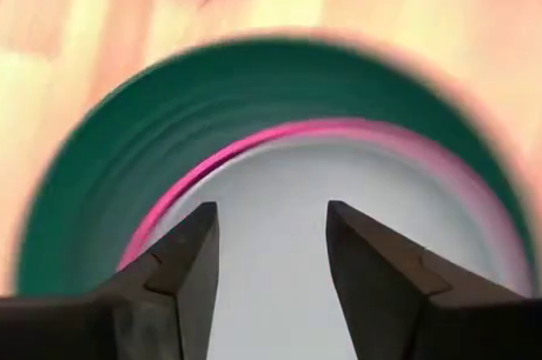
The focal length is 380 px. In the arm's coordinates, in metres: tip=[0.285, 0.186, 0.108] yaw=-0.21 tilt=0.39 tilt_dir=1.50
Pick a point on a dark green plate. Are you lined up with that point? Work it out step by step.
Dark green plate: pixel (242, 86)
Going straight down, the gripper lands at: (264, 203)
Offset right in the picture ~ -0.010 m
Offset up in the picture ~ 0.055 m
Picture right, in the arm's axes = (cos(yaw), sin(yaw)) = (cos(-0.21), sin(-0.21)) = (0.978, -0.208)
Picture up, in the arm's axes = (-sin(yaw), cos(yaw)) = (0.208, 0.978)
Move = offset right * picture right + offset up * picture up = -0.010 * (0.978, -0.208) + 0.055 * (0.208, 0.978) = (0.002, 0.056) m
Target = tip + move = (0.285, 0.186) + (0.002, 0.056) = (0.287, 0.242) m
Distance to move = sqrt(0.002**2 + 0.056**2) = 0.056 m
Lined up (within 0.02 m)? 0.056 >= 0.02, so no
